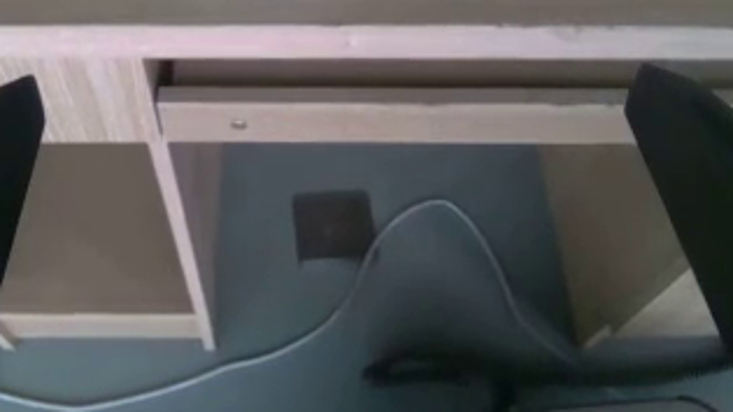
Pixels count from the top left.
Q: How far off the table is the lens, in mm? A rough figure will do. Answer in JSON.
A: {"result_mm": 320}
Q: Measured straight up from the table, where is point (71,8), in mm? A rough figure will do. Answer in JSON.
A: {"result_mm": 0}
